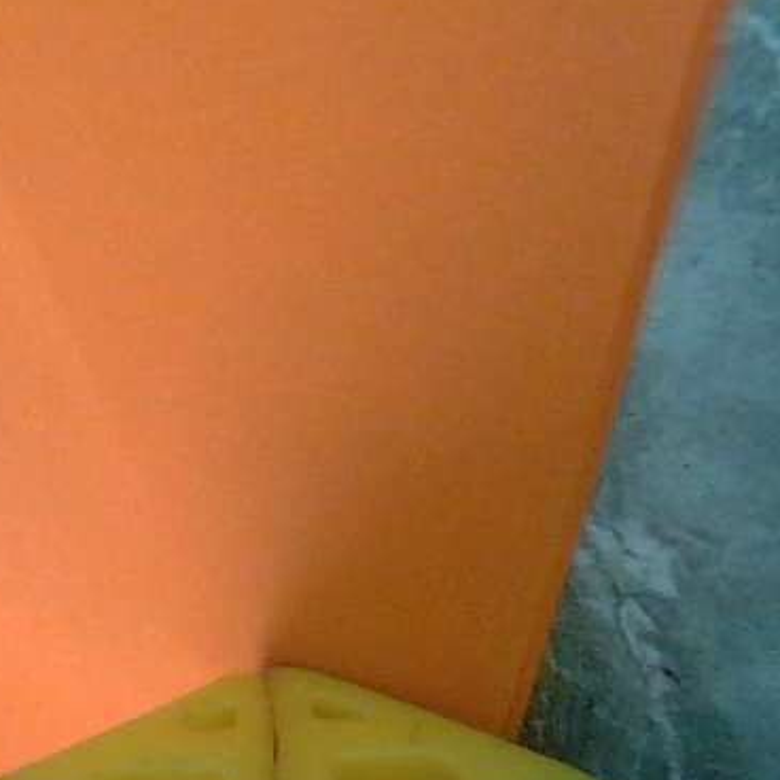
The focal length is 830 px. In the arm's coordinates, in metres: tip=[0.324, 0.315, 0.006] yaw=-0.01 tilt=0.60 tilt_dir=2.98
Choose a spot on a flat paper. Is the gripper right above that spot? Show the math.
Flat paper: at (274, 272)
Spot straight below the gripper: (285, 710)
Error right in the picture ≈ 0.000 m
Error up in the picture ≈ 0.051 m
Picture right, in the arm's axes = (cos(yaw), sin(yaw)) = (cos(-0.01), sin(-0.01)) = (1.000, -0.010)
Picture up, in the arm's axes = (-sin(yaw), cos(yaw)) = (0.010, 1.000)
Move = error right * picture right + error up * picture up = 0.000 * (1.000, -0.010) + 0.051 * (0.010, 1.000) = (0.001, 0.051) m
Goal = tip + move = (0.324, 0.315) + (0.001, 0.051) = (0.325, 0.366) m
Distance to move = sqrt(0.001^2 + 0.051^2) = 0.051 m
Lined up (within 0.02 m)? 0.051 >= 0.02, so no
